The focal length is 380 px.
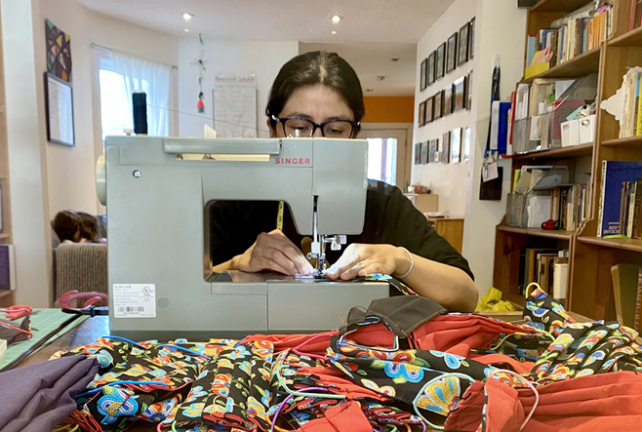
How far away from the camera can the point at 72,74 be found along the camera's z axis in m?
3.68

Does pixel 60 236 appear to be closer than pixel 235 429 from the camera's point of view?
No

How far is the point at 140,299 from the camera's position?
76 cm

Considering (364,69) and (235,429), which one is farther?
(364,69)

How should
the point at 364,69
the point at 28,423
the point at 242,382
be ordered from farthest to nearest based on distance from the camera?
1. the point at 364,69
2. the point at 242,382
3. the point at 28,423

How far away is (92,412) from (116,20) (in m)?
4.94

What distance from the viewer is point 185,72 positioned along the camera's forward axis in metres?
4.81

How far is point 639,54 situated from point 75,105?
14.3ft

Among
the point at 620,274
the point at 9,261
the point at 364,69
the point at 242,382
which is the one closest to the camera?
the point at 242,382

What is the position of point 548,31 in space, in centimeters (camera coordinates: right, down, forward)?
(138, -112, 228)

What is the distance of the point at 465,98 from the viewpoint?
321 cm

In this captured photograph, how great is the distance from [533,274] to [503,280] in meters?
0.20

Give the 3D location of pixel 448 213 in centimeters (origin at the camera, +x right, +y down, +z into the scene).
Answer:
(126, -3, 373)

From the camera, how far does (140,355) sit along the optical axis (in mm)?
604

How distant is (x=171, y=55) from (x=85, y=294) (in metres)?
4.45

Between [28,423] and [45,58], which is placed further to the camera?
[45,58]

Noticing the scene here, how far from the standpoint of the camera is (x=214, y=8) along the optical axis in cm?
381

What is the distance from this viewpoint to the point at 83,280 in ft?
7.80

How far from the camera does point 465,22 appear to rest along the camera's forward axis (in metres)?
3.23

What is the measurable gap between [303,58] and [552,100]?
5.68ft

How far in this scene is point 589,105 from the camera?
1933 mm

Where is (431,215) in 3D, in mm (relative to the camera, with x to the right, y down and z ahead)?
(1021, -9, 3463)

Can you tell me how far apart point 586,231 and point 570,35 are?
1.10 metres
